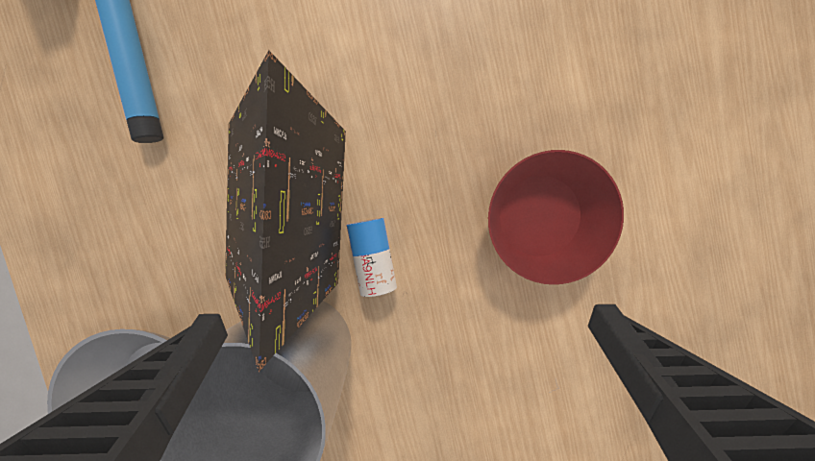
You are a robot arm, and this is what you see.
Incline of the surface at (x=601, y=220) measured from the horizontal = 64°
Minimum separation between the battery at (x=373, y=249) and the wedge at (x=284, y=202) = 0.006 metres
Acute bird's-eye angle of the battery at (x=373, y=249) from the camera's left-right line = 79°
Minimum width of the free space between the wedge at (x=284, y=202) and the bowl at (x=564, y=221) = 0.098 metres
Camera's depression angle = 85°
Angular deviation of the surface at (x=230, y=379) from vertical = 4°
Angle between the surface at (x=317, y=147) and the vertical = 0°
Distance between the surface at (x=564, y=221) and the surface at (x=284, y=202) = 0.191 metres
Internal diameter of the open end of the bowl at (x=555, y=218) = 0.081 metres
